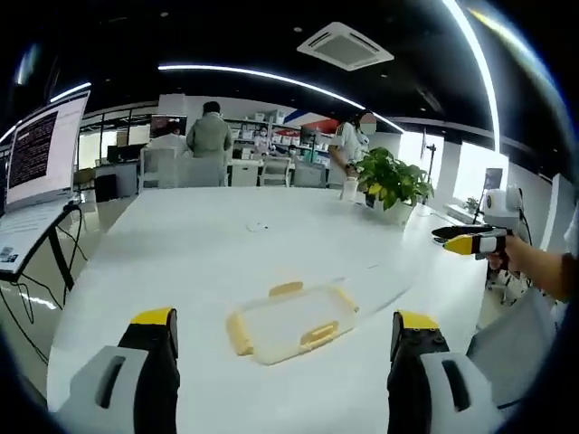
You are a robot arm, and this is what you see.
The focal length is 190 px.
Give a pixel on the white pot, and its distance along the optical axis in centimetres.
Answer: <393, 213>, 75.0 cm
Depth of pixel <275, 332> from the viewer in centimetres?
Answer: 23.7 cm
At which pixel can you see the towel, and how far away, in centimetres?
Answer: I'd need a view that shows the towel, and this one doesn't.
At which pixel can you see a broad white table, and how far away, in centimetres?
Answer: <181, 263>, 34.9 cm
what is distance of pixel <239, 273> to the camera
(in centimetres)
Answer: 35.5 cm
